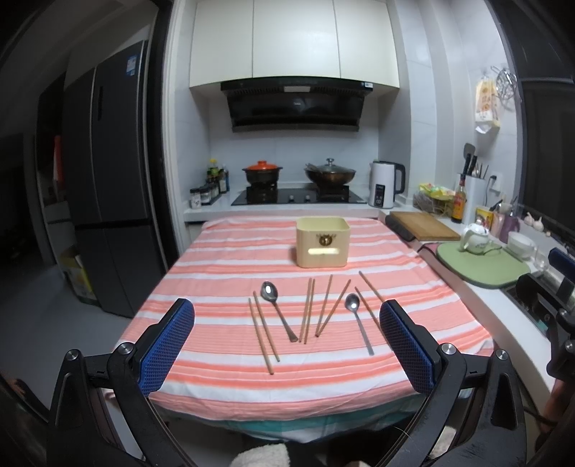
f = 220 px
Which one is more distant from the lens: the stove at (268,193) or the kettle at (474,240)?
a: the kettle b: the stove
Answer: b
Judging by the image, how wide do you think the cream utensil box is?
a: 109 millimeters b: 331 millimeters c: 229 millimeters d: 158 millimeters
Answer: d
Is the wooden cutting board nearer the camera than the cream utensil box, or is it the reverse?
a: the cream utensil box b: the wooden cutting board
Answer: a
